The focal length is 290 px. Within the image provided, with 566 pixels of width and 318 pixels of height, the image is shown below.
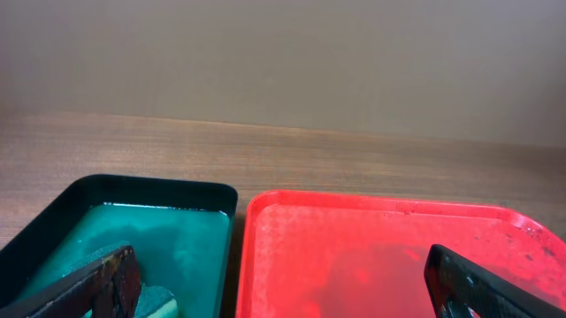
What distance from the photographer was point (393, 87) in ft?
1.990

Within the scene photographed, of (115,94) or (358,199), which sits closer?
(358,199)

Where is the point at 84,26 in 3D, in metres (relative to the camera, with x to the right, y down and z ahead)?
(-0.355, -0.235, 0.503)

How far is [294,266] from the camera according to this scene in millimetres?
302

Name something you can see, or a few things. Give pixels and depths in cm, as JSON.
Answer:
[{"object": "red tray", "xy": [371, 257], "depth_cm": 32.7}]

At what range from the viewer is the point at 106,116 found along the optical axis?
1.866ft

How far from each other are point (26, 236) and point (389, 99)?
62.1cm

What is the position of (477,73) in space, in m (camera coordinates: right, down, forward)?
(0.411, -0.183, 0.607)

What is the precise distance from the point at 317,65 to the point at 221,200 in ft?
1.163

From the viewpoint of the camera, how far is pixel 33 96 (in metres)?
0.556

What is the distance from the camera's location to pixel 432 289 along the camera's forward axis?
9.1 cm

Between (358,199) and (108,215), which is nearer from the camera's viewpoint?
(108,215)

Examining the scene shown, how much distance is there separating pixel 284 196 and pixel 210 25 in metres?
0.348

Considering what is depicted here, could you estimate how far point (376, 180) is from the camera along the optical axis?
48.0 centimetres

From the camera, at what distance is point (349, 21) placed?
0.535 metres

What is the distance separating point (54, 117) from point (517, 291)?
69.4cm

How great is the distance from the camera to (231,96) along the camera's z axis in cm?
58.9

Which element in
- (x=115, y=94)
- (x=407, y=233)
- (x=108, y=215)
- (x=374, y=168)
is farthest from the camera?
(x=115, y=94)
